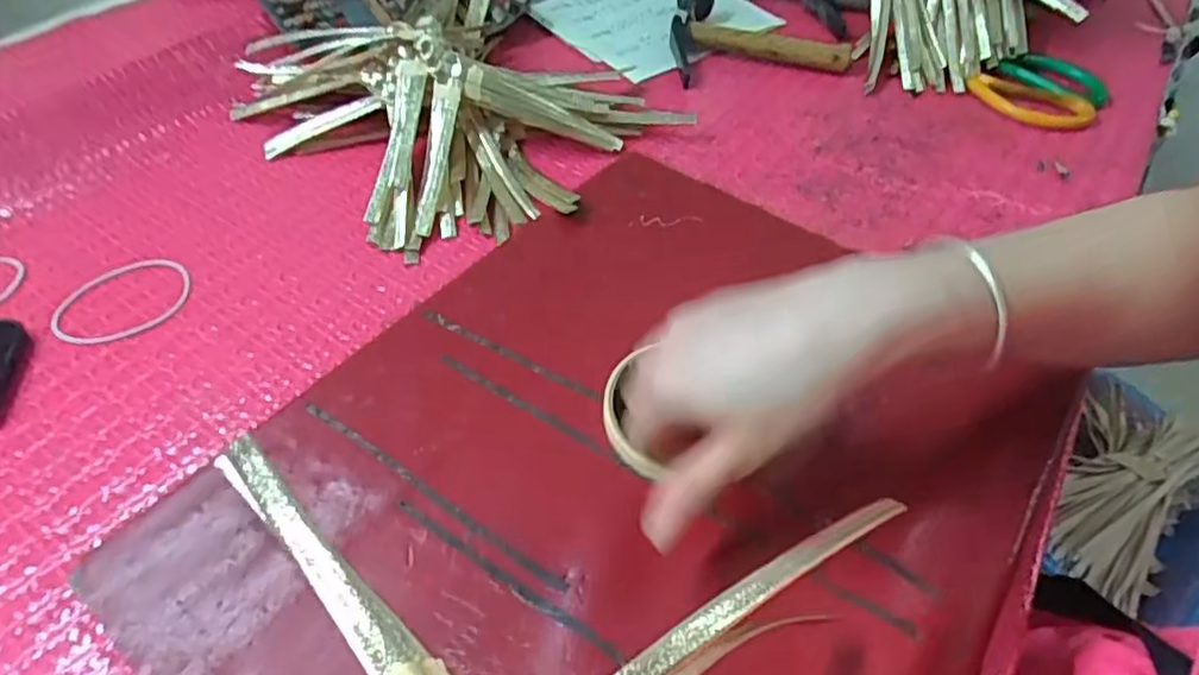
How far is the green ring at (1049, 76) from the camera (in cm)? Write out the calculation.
Opposite edges: (998, 62), (1110, 98)
Physical span ≈ 9.5 cm
Apparent span = √((1110 − 998)² + (98 − 62)²) = 118 px
Focal length ≈ 730 px
Depth = focal length × physical span / apparent span = 730 × 9.5 / 118 = 58.8 cm
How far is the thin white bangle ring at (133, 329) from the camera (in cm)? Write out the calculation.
Opposite edges: (49, 327), (192, 279)
Physical span ≈ 8.8 cm
Apparent span = √((192 − 49)² + (327 − 279)²) = 151 px
Depth = focal length × physical span / apparent span = 730 × 8.8 / 151 = 42.5 cm
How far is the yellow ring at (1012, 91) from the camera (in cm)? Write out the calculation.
Opposite edges: (967, 89), (1094, 121)
Physical span ≈ 10.4 cm
Apparent span = √((1094 − 967)² + (121 − 89)²) = 131 px
Depth = focal length × physical span / apparent span = 730 × 10.4 / 131 = 58.0 cm
